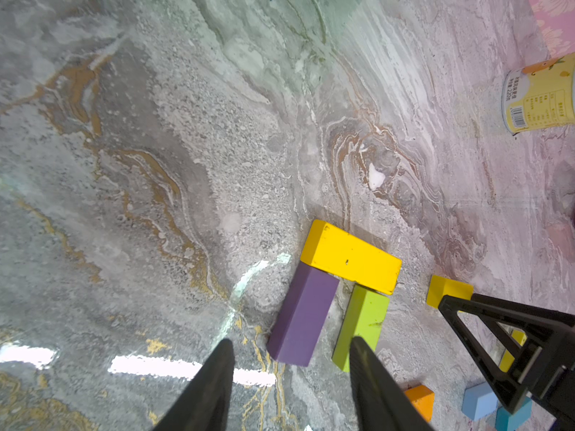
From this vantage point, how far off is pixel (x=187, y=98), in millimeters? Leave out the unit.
130
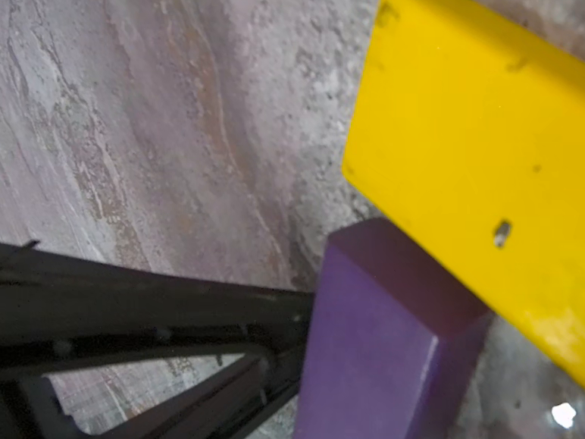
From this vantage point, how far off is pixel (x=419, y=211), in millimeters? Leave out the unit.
71
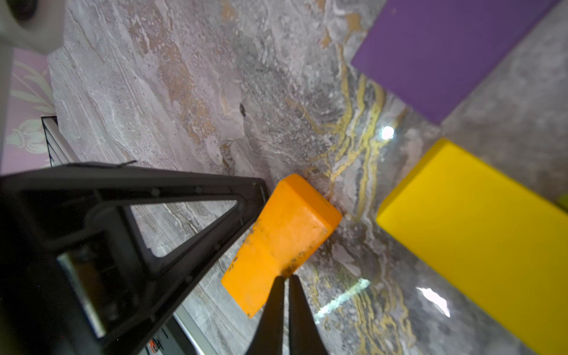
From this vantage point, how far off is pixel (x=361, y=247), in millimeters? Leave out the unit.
86
